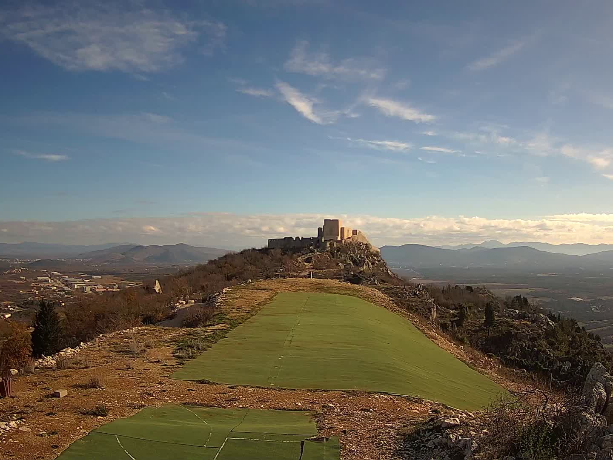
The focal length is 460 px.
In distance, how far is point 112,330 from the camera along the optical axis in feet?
76.2

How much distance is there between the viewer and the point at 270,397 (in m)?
12.7

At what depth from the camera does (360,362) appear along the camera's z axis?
648 inches

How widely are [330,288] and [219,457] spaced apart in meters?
27.7

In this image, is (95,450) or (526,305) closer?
(95,450)

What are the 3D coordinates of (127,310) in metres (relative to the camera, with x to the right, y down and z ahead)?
(-11.09, 5.04, 29.20)

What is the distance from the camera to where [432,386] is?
15514 mm

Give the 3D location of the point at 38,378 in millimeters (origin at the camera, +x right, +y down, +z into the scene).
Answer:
(-7673, 4288, 13551)

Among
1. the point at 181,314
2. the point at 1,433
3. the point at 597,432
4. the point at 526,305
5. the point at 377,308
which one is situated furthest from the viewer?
the point at 526,305

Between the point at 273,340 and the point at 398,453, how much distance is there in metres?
10.7

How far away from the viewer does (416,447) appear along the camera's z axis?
9.45m

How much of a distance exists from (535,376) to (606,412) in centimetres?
2126

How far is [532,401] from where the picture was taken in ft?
42.0

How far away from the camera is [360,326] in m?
23.2

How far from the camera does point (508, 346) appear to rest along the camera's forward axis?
3588cm

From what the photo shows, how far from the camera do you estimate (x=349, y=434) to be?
1011 centimetres

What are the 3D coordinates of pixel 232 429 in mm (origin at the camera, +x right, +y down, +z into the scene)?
(-1591, 4329, 10077)

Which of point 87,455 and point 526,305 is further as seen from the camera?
point 526,305

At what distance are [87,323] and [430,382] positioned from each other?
22509 millimetres

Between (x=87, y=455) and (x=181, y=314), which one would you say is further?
(x=181, y=314)

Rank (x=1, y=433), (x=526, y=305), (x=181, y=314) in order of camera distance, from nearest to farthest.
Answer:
(x=1, y=433), (x=181, y=314), (x=526, y=305)

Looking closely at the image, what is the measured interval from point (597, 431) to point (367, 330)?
1466 cm

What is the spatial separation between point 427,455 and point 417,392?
5.16 metres
